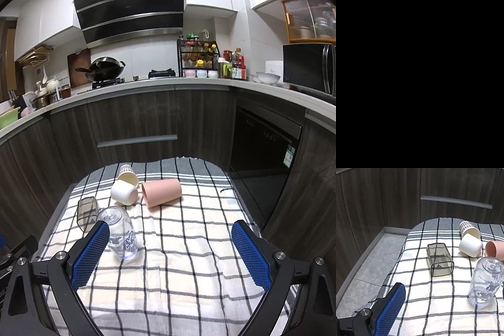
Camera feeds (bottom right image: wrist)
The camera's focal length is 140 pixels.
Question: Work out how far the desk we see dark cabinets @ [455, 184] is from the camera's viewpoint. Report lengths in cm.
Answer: 89.8 cm.

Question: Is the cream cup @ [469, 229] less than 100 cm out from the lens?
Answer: Yes.

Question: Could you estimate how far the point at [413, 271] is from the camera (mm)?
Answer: 406 mm.

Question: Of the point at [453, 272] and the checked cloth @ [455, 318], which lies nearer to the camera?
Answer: The checked cloth @ [455, 318].

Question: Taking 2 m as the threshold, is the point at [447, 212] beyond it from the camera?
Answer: No.

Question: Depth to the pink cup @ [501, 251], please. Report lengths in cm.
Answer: 37.2 cm.

